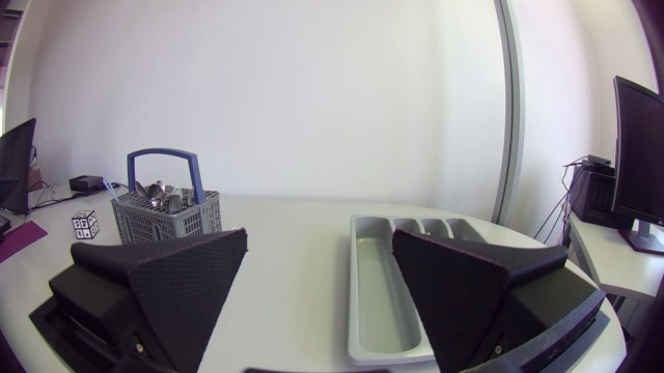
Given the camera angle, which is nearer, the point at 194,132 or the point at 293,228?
the point at 293,228

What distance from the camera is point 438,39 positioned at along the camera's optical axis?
694mm

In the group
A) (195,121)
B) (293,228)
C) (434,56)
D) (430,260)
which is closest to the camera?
(430,260)

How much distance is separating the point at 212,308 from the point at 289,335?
0.23 m

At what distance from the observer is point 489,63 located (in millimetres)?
696

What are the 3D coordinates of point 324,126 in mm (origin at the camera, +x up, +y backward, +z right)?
(160, -777, 5)

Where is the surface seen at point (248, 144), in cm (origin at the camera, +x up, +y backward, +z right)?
(10.6, -79.6, -26.0)

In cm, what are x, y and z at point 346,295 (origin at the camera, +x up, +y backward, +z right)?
(-18.9, -33.3, 3.6)

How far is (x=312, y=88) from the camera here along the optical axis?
75.2 cm

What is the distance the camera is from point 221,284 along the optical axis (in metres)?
0.08

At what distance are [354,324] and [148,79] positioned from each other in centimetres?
110.1

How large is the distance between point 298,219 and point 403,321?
42.8cm

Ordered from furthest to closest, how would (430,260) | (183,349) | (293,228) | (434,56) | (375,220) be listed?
(434,56), (293,228), (375,220), (430,260), (183,349)

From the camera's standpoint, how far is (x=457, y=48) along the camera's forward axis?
695 mm

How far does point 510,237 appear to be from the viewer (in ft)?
1.54

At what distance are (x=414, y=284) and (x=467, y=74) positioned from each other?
36.02 inches

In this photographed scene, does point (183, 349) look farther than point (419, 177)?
No

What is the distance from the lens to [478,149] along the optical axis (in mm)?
769

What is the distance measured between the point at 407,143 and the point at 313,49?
458 millimetres

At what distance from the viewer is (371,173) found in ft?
2.63

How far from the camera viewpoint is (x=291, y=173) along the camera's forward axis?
0.81 metres

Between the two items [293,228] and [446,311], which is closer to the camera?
[446,311]

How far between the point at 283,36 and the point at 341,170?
0.52 metres
